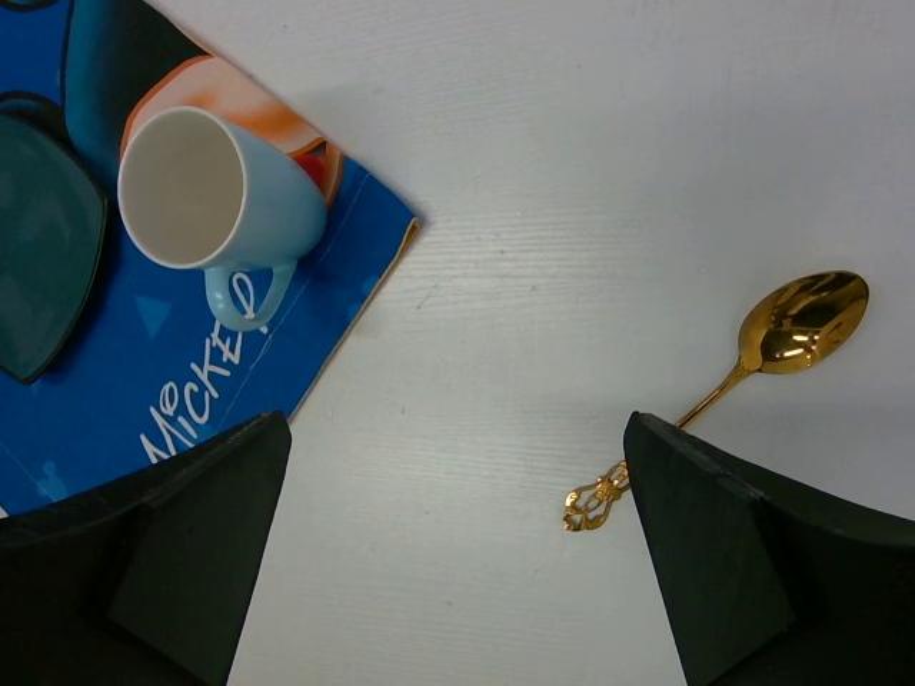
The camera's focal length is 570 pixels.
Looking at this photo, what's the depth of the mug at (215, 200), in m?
0.329m.
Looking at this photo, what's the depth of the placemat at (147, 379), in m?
0.423m.
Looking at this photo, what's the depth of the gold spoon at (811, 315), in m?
0.276m.
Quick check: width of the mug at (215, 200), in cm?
11.4cm.
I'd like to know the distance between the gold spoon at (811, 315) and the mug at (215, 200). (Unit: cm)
32.9cm.
